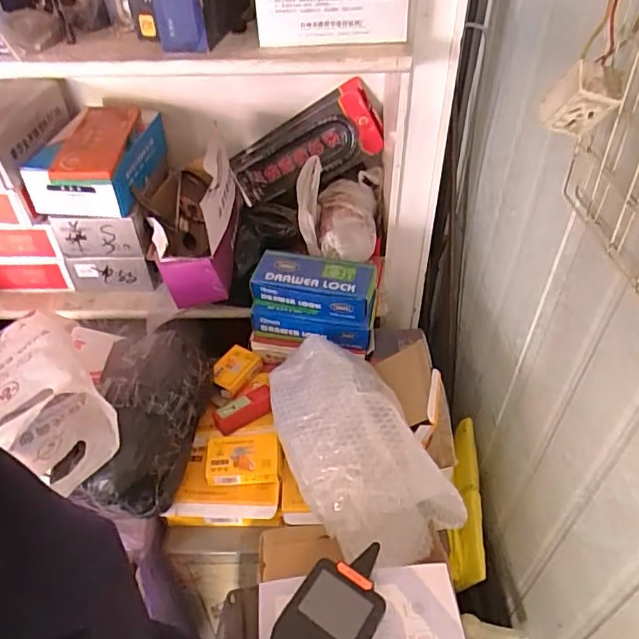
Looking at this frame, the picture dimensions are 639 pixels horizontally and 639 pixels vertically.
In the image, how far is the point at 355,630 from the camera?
0.474 metres

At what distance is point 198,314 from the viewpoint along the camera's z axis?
84.3 cm

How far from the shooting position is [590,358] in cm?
54.1

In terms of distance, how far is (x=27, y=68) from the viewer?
2.767 ft

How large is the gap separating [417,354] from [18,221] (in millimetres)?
596

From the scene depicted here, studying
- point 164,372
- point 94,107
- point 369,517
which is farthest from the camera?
point 94,107

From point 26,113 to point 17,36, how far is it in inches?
7.23

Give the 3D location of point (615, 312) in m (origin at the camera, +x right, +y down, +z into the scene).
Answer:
(0.269, -0.006, 0.483)

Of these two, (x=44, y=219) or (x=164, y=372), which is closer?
(x=164, y=372)

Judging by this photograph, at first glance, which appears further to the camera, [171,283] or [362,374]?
[171,283]

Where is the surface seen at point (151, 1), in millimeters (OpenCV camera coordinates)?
(-185, -349, 586)

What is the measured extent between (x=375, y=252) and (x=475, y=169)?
20.6cm

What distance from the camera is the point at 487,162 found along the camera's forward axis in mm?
791

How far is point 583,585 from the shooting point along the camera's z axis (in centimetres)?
57.4

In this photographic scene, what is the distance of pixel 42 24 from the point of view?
0.594m

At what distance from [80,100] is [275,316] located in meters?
0.486

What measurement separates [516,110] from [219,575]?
0.738m

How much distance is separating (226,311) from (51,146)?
333 mm

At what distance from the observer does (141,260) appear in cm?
81.9

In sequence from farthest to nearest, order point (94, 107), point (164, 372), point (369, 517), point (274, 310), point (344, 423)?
point (94, 107) → point (274, 310) → point (164, 372) → point (344, 423) → point (369, 517)

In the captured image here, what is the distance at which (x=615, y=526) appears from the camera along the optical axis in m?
0.509

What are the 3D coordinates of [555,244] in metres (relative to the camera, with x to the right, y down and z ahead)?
(0.273, -0.087, 0.617)

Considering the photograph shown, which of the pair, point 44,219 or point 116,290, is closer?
point 44,219
